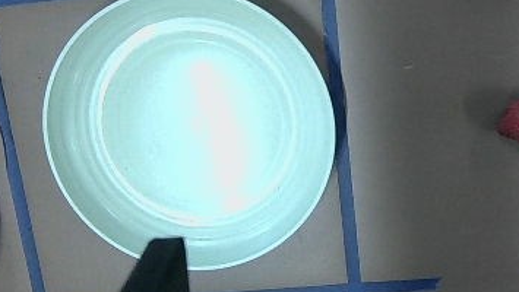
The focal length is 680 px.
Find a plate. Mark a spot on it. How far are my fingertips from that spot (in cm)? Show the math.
Where the fingertips would meet: pixel (391, 256), depth ≈ 15.9 cm
Plate: pixel (189, 114), depth ≈ 47.0 cm
Forward = object depth - fingertip depth = 47.0 - 15.9 = 31.1 cm
Right of the fingertips ≈ -11.6 cm
Down from the fingertips ≈ -2.2 cm
Distance = √(forward² + right² + down²) = √(31.1² + (-11.6)² + (-2.2)²) = 33.3 cm
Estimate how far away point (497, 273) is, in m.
0.496
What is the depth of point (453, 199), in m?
0.484
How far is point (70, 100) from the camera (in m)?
0.459
